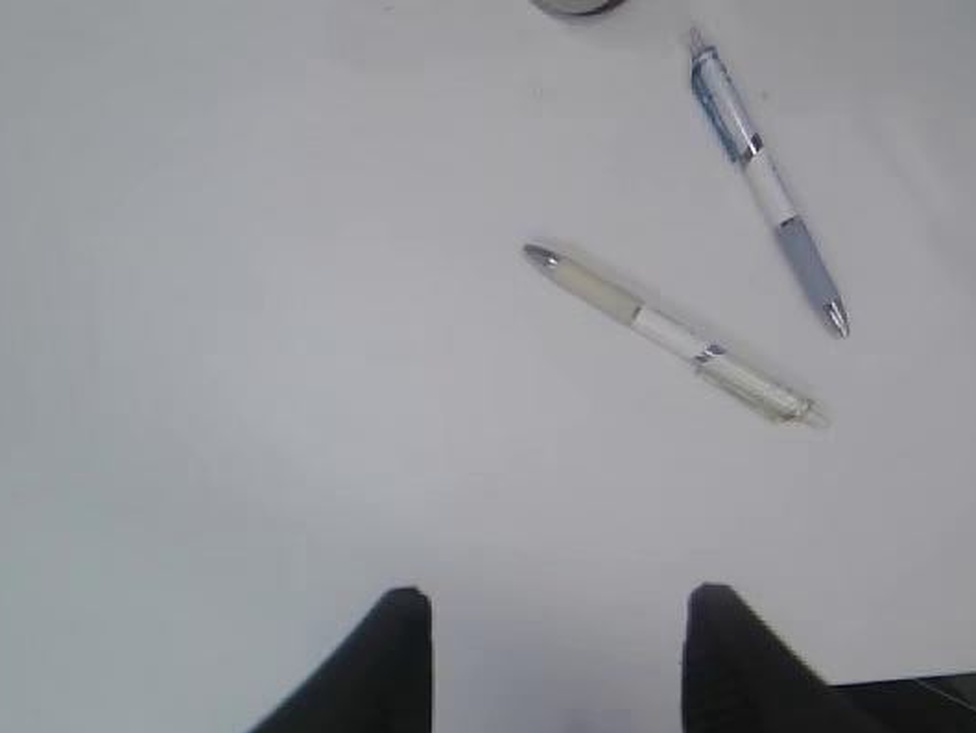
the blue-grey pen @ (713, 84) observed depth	38.9 cm
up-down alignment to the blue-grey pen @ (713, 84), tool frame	up: 6.4 cm
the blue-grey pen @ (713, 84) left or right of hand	right
